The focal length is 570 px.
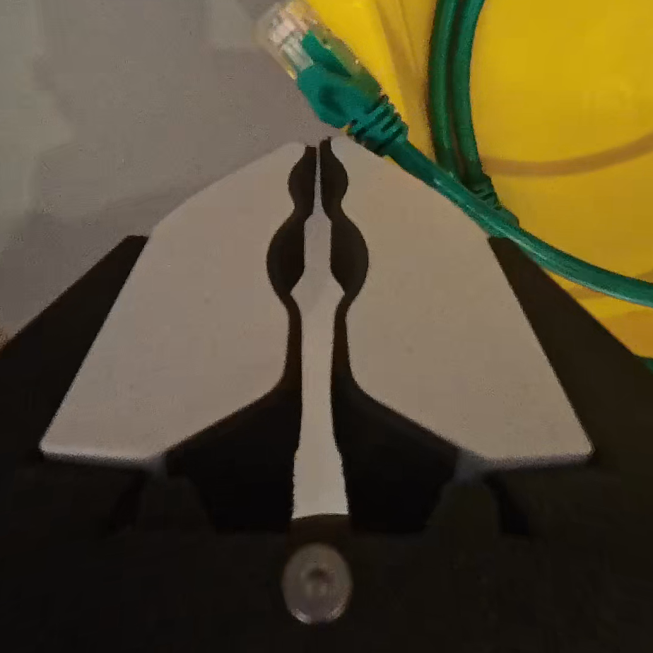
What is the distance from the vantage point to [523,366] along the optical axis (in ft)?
0.253

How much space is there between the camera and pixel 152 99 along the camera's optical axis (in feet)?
0.594

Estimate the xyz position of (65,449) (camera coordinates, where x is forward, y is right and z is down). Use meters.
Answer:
(0.069, -0.029, 0.013)

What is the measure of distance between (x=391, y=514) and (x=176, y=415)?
0.282 ft

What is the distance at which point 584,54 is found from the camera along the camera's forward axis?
155mm

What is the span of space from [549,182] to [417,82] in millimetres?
61

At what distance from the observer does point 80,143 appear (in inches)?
7.72

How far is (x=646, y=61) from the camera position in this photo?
15.5 cm

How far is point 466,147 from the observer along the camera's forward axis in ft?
0.532

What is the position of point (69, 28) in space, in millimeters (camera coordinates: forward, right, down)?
(165, -83, -95)

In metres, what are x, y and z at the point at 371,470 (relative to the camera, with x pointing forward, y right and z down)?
(0.080, 0.006, 0.017)

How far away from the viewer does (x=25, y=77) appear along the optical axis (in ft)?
0.587

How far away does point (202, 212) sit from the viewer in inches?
3.89

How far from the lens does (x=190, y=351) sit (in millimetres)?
78
